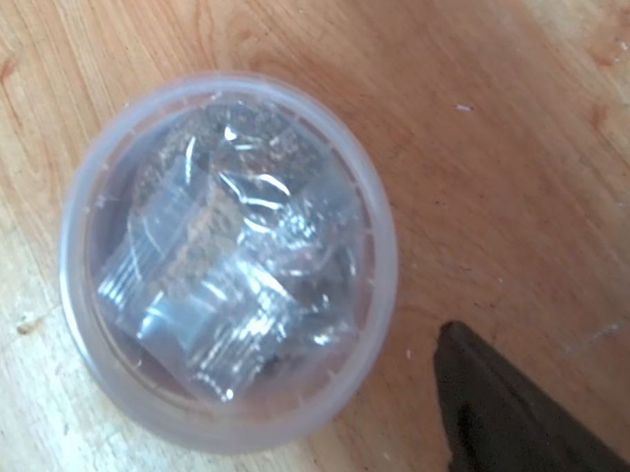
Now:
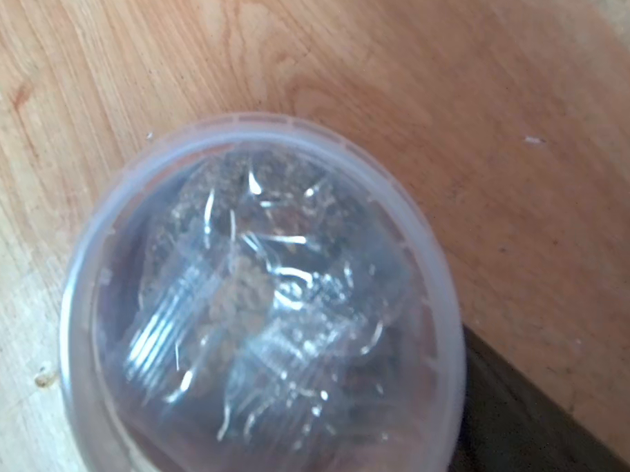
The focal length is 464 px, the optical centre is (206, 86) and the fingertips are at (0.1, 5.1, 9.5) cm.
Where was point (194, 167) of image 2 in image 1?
[178, 117]
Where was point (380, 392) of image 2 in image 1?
[326, 301]
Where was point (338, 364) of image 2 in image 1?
[294, 279]
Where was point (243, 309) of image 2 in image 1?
[217, 233]
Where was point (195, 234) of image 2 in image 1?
[178, 171]
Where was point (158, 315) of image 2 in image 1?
[144, 237]
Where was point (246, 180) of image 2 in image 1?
[223, 128]
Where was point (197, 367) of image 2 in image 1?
[177, 280]
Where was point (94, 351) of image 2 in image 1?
[88, 272]
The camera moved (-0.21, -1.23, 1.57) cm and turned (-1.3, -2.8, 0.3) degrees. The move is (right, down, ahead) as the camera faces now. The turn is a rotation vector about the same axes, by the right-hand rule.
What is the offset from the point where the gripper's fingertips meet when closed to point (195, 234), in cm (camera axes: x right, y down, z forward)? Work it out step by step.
Same point in image 1: (178, 171)
Lens distortion: small
Corrected for the turn = (178, 171) rotated by (1.3, 2.8, -0.3) degrees = (201, 160)
Disparity in y = 160 − 234 = -74 px
Pixels from centre = 160 − 86 = 74 px
Depth = (focal length × move down − pixels from centre × move ahead) / disparity = (464 × (-1.23) − 74 × 1.57) / (-74) = (-570.72 − 116.18) / (-74) = -686.9 / (-74) = 9.3 cm
Right of the camera ≈ -0.2 cm
Down from the camera ≈ 2.8 cm
Offset = (right, down, depth) − fingertips = (-0.2, 2.8, 9.3) − (0.1, 5.1, 9.5) = (-0.3, -2.3, -0.2) cm
Would the fingertips close on that exact spot? no
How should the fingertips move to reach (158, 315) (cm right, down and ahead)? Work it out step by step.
Same point in image 1: (144, 237)
Lens distortion: small
Corrected for the turn = (144, 237) rotated by (1.3, 2.8, -0.3) degrees = (168, 225)
Disparity in y = 225 − 315 = -90 px
Pixels from centre = 225 − 86 = 139 px
Depth = (focal length × move down − pixels from centre × move ahead) / disparity = (464 × (-1.23) − 139 × 1.57) / (-90) = (-570.72 − 218.23) / (-90) = -788.95 / (-90) = 8.8 cm
Right of the camera ≈ -0.9 cm
Down from the camera ≈ 4.0 cm
Offset = (right, down, depth) − fingertips = (-0.9, 4.0, 8.8) − (0.1, 5.1, 9.5) = (-1.0, -1.1, -0.7) cm
Would the fingertips close on that exact spot? maybe
